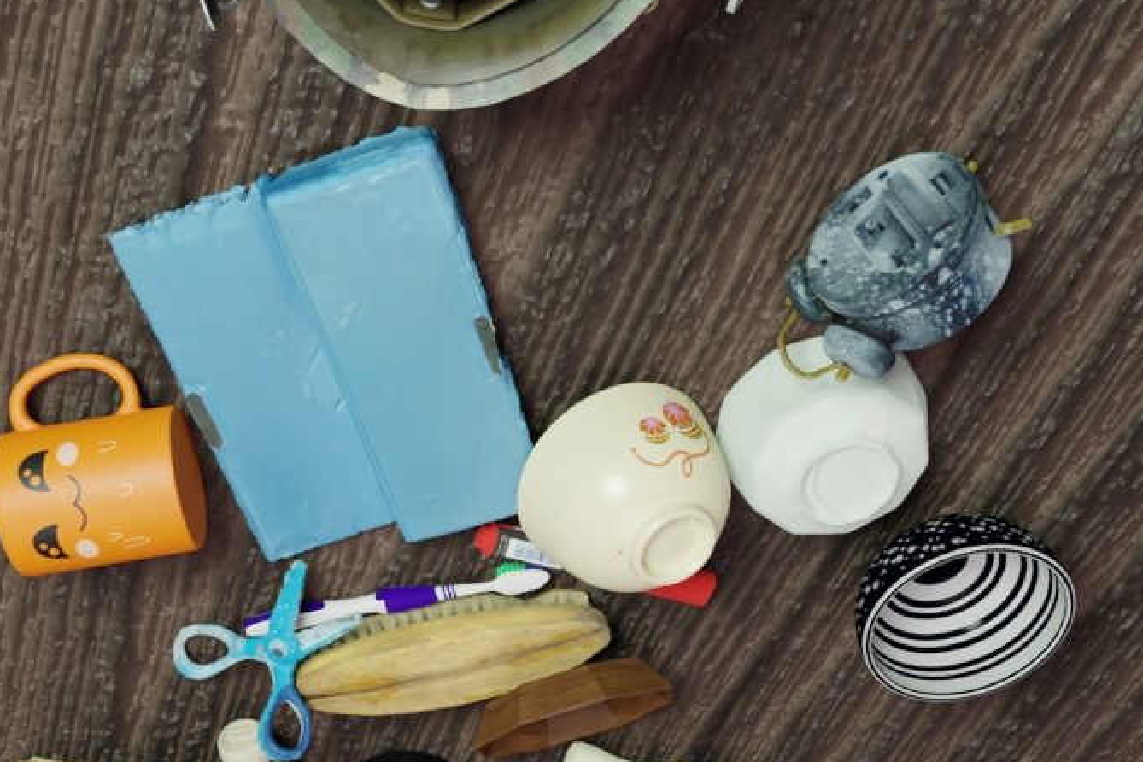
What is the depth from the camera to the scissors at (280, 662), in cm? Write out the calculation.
Opposite edges: (182, 627), (308, 747)
True span parallel to the image plane ~ 10.4 cm
Apparent span = sqrt((308 - 182)**2 + (747 - 627)**2) = 174 px
Focal length ~ 1570 px
Distance = focal length * true span / apparent span = 1570 * 10.4 / 174 = 93.8 cm
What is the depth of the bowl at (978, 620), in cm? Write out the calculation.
Opposite edges: (855, 608), (1075, 608)
True span parallel to the image plane ~ 12.9 cm
Apparent span = 1075 - 855 = 220 px
Distance = focal length * true span / apparent span = 1570 * 12.9 / 220 = 92.1 cm
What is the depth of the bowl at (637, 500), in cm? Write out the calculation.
Opposite edges: (516, 489), (731, 489)
True span parallel to the image plane ~ 11.6 cm
Apparent span = 731 - 516 = 215 px
Distance = focal length * true span / apparent span = 1570 * 11.6 / 215 = 84.7 cm
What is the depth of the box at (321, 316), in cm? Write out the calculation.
Opposite edges: (296, 165), (431, 539)
True span parallel to the image plane ~ 20.9 cm
Apparent span = sqrt((431 - 296)**2 + (539 - 165)**2) = 398 px
Distance = focal length * true span / apparent span = 1570 * 20.9 / 398 = 82.4 cm
